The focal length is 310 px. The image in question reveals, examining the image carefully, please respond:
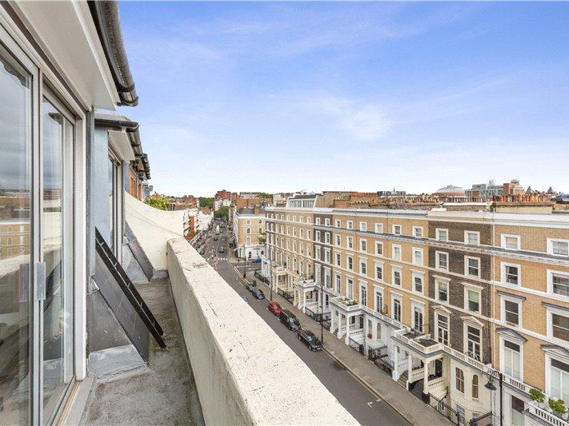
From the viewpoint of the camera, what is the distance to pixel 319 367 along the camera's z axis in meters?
19.9

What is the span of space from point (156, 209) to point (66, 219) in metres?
6.64

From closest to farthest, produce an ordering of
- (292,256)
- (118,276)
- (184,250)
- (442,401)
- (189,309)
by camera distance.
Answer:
(189,309), (118,276), (184,250), (442,401), (292,256)

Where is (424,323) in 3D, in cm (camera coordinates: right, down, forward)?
(820, 648, 1824)

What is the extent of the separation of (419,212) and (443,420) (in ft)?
35.3

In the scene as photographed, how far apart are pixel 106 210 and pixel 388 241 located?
753 inches

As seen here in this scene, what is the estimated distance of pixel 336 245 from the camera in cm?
2662

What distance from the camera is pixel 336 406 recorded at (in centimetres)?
132

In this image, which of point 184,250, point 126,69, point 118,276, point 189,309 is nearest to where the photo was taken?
point 126,69

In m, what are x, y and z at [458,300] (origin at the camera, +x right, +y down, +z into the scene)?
(9.08, 4.61, 16.29)

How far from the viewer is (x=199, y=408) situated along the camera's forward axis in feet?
7.98

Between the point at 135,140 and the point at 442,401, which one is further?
the point at 442,401

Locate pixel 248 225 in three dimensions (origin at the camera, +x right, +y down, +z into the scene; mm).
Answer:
(-6060, 2185, 52084)

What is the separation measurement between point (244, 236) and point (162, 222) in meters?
43.3

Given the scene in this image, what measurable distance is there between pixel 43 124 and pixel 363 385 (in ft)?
65.9

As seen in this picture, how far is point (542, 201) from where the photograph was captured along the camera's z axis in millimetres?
16294

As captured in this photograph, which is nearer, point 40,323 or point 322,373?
point 40,323

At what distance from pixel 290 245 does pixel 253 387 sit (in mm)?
33516

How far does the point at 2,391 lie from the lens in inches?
59.8

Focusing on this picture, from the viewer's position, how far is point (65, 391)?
2410 millimetres

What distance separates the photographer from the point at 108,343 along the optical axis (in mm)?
3000

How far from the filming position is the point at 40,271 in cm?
179

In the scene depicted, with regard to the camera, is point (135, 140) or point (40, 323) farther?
point (135, 140)
